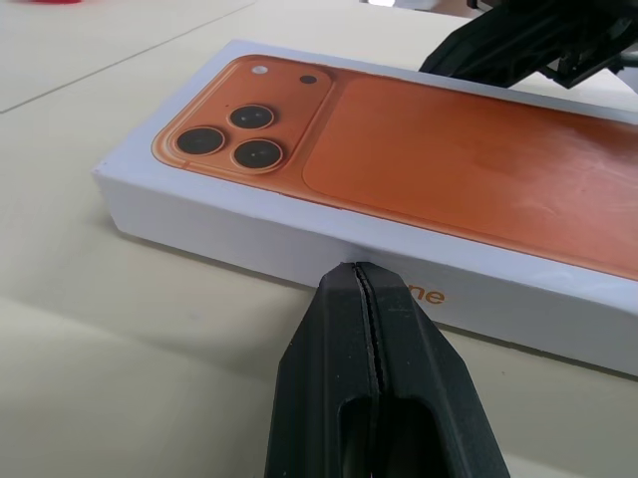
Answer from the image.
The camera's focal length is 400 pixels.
### Work out how far the point at (381,364) is from the camera's viewpoint. Use cm.
6.0 cm.

### Depth to the point at (588,191), please. Use cm.
10.9 cm.

### Find the distance between the point at (588,191) and the point at (381,364). Use cm.
My estimate is 8.9 cm.

### Check: the point at (345,86) nearer than 9 cm to camera?
no

### Estimate how far from the lens the point at (130,238) is. Use cm.
The depth is 13.8 cm.

### depth check: the point at (382,123) beyond the point at (530,194)?
yes

### Measure how far the point at (530,194) and the point at (345,86) are from each other. Use cm.
Straight line: 7.5 cm.

### Need depth of the point at (473,347) from the camera. Use cm.
I'd estimate 11.5 cm.

